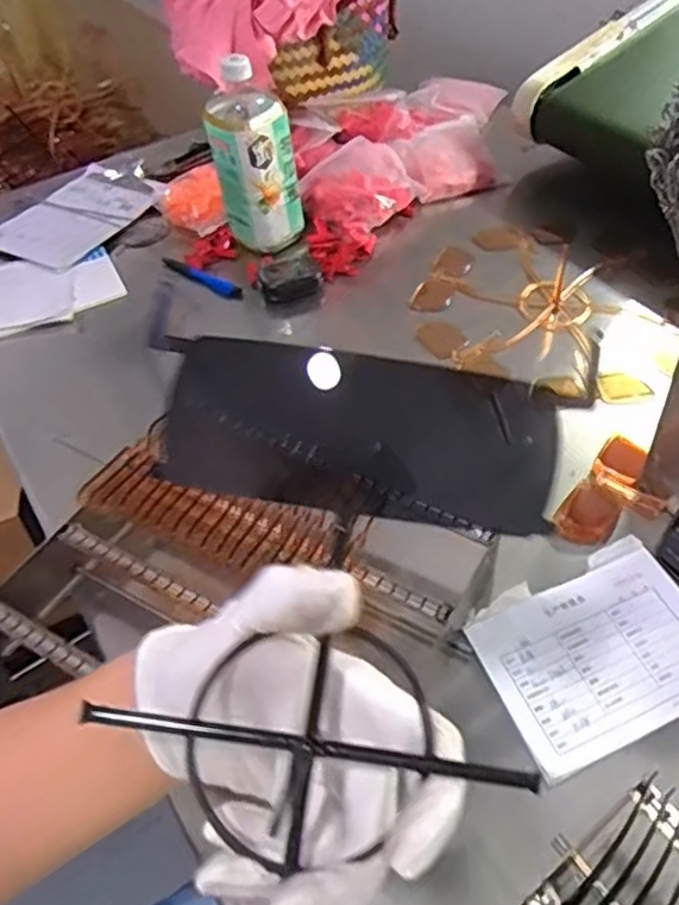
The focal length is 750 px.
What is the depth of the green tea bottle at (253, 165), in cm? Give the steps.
Endpoints: (228, 54), (277, 253)
Physical span ≈ 23.9 cm
Apparent span = √((277 − 228)² + (253 − 54)²) = 205 px
Depth = focal length × physical span / apparent span = 750 × 23.9 / 205 = 87.4 cm
